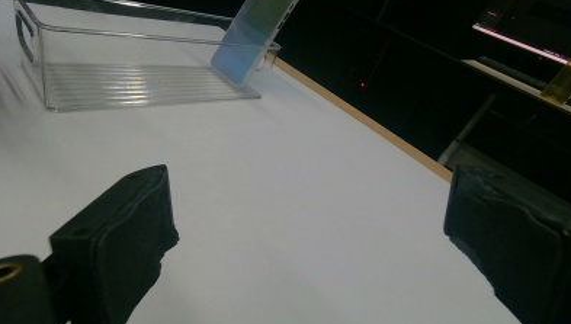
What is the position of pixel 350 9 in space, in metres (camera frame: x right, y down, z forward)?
(0.239, -0.561, 1.156)

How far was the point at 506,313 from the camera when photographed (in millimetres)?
261

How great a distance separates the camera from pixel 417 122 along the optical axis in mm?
1696

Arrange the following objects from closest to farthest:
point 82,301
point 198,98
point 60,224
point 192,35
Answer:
point 82,301, point 60,224, point 198,98, point 192,35

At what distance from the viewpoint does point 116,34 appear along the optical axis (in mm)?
247

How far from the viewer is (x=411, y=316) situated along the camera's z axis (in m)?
0.22

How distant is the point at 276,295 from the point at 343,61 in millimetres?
1488

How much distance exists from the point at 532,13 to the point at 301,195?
1.52 metres

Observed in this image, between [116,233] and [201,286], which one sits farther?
[201,286]

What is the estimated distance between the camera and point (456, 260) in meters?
0.29

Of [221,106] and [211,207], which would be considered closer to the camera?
[211,207]

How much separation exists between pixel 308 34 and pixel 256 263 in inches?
58.93

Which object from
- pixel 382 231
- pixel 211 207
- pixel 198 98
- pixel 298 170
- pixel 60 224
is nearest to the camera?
pixel 60 224

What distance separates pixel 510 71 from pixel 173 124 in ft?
4.62

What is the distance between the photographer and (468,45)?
55.42 inches

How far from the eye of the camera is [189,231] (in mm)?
214

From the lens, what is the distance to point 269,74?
0.53m

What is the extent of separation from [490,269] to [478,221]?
0.46 inches

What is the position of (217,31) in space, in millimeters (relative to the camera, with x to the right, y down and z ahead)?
(-96, -182, 435)

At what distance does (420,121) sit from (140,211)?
1800mm

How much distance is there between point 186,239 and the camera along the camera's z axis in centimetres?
20.8

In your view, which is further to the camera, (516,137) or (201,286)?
(516,137)

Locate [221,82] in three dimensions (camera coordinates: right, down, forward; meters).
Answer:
(-0.087, -0.109, 0.426)
